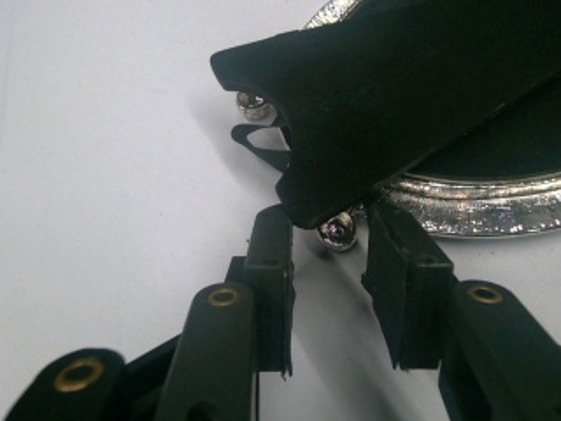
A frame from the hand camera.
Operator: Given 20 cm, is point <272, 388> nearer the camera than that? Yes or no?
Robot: Yes
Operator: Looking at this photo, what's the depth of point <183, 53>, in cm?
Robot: 15.8 cm or so.
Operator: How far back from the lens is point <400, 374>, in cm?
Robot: Its depth is about 9.8 cm.
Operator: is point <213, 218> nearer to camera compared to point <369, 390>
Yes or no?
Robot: No
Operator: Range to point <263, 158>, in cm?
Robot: Approximately 12.5 cm.
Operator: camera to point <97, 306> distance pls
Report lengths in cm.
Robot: That's 11.6 cm.
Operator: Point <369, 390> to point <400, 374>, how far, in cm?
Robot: Just about 0.9 cm.
